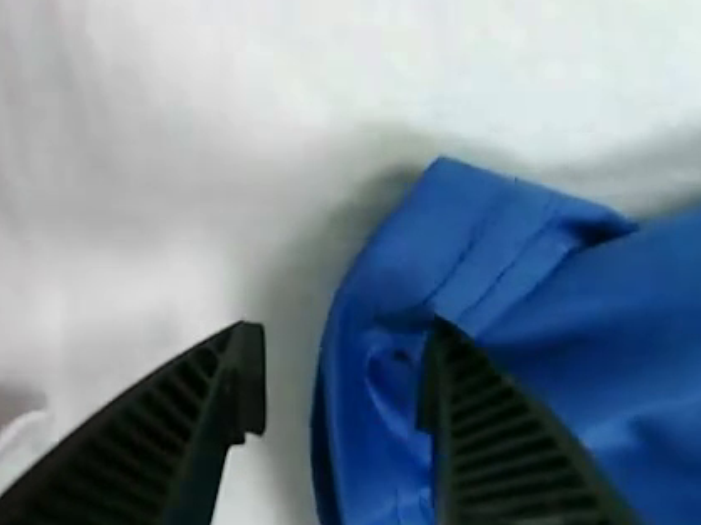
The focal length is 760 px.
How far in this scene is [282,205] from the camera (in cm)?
13.6

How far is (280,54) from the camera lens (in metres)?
0.124

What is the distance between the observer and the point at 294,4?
0.120 m

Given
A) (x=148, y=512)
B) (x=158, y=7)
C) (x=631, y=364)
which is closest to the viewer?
(x=148, y=512)

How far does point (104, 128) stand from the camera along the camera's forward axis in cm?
12.7

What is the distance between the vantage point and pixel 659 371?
0.139 meters

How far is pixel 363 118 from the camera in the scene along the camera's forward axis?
0.427ft

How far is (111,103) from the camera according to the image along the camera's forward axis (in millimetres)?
125

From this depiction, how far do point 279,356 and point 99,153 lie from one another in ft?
0.173

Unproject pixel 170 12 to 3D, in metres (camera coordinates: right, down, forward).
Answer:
(-0.029, -0.040, 0.119)

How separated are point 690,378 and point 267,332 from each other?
0.250ft

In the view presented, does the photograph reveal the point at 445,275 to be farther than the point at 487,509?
Yes

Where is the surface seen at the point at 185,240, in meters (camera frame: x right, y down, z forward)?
(-0.031, -0.004, 0.138)

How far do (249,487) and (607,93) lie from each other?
4.24 inches

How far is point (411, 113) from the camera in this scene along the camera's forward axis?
0.428 ft

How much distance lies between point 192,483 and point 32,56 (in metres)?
0.074

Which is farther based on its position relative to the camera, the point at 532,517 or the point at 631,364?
the point at 631,364
